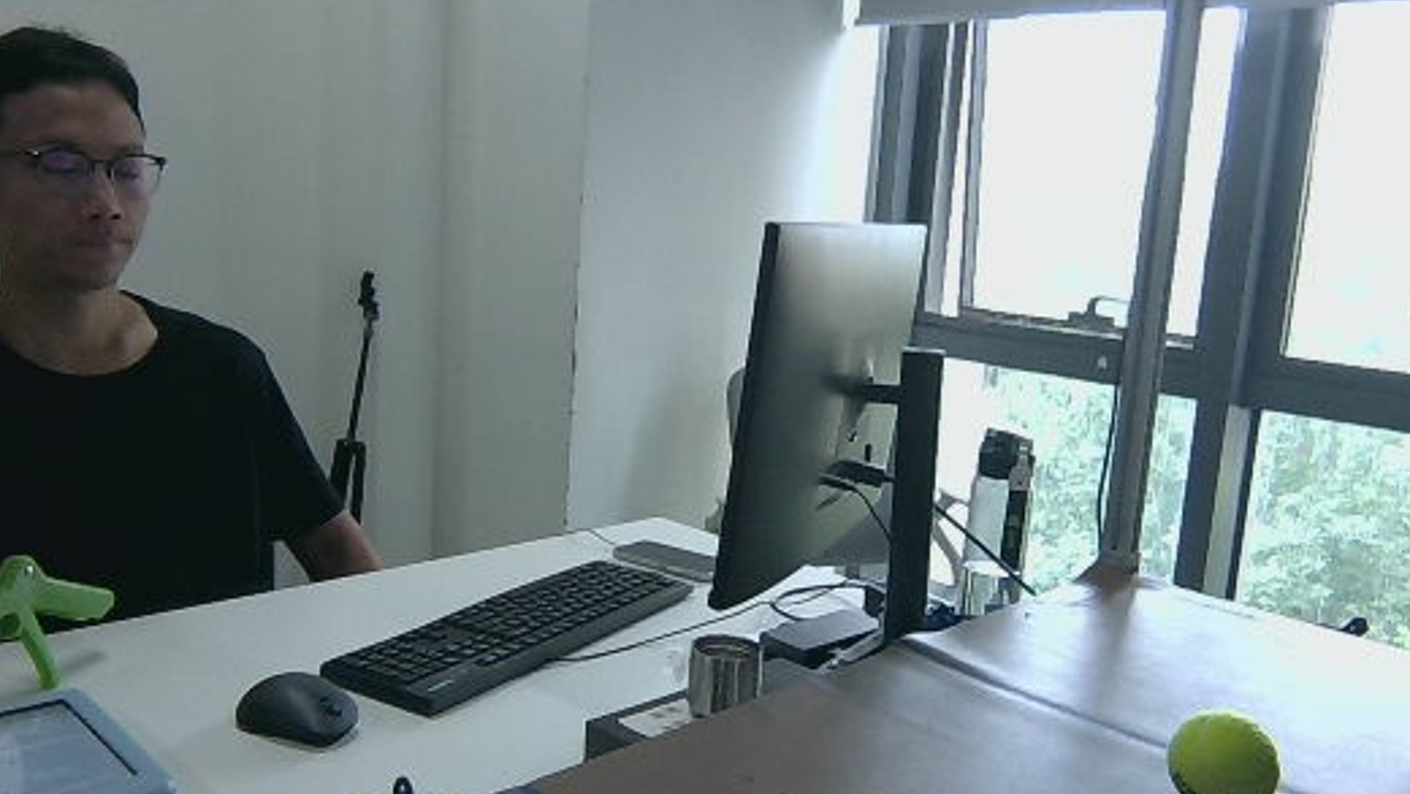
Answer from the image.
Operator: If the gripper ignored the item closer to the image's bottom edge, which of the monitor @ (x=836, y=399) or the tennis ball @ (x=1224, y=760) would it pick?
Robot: the monitor
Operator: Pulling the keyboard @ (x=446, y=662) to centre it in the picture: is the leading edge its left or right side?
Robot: right
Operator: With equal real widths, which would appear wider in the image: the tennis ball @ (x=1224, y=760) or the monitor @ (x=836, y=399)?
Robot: the tennis ball
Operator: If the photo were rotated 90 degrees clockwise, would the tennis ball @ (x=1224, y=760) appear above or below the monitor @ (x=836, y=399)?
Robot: below
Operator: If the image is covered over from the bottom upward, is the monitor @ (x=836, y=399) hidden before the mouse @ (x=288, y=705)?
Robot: no
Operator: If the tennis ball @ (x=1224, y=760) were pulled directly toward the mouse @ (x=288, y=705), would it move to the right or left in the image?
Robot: left
